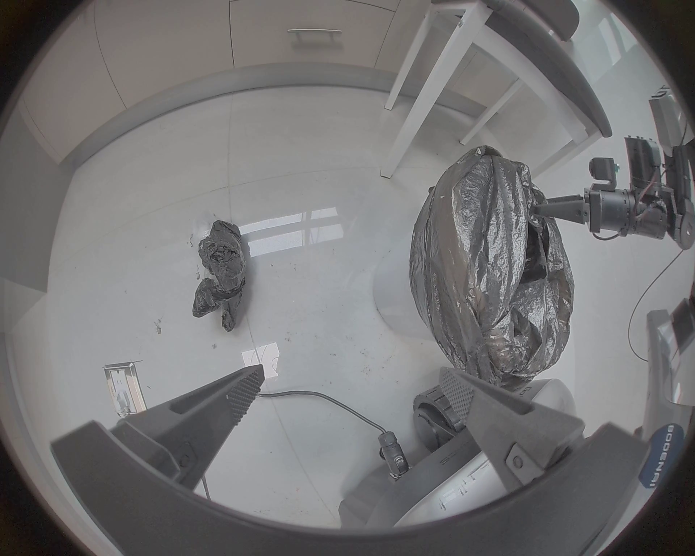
Question: Which one's further back, the spot at pixel (249,341) or the spot at pixel (492,169)?
Answer: spot at pixel (249,341)

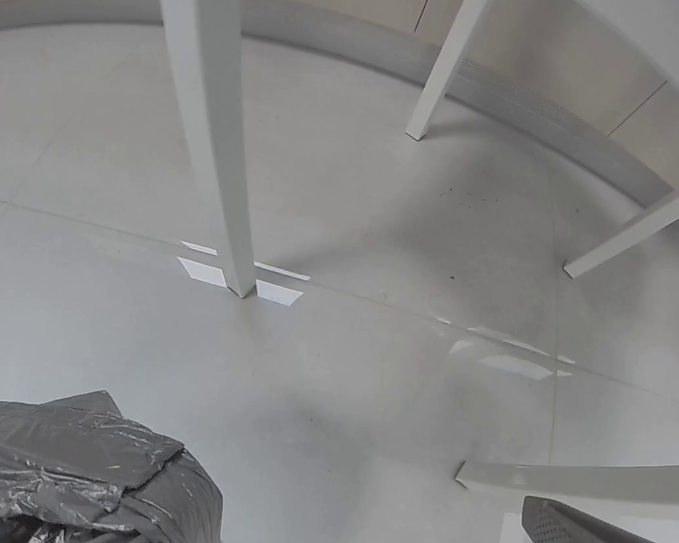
Question: Which one's further back, the spot at pixel (208,57) or the spot at pixel (405,450)?
Answer: spot at pixel (405,450)

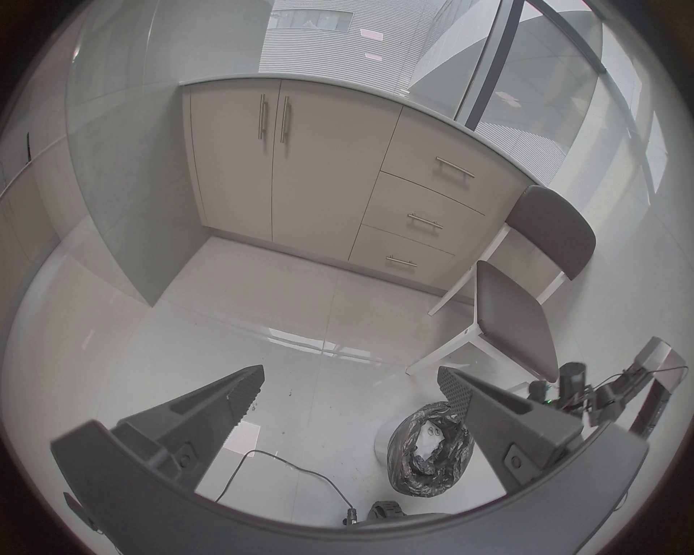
Question: Which one's further back, the spot at pixel (308,193) or the spot at pixel (364,336)?
Answer: spot at pixel (364,336)

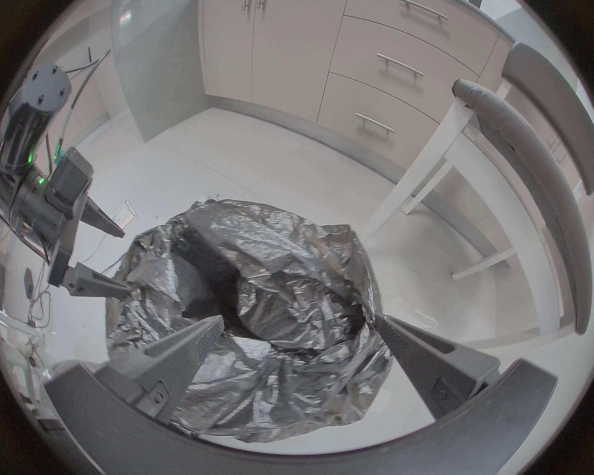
Question: Which one's further back, the spot at pixel (157,220) or the spot at pixel (249,107)?
Answer: spot at pixel (249,107)

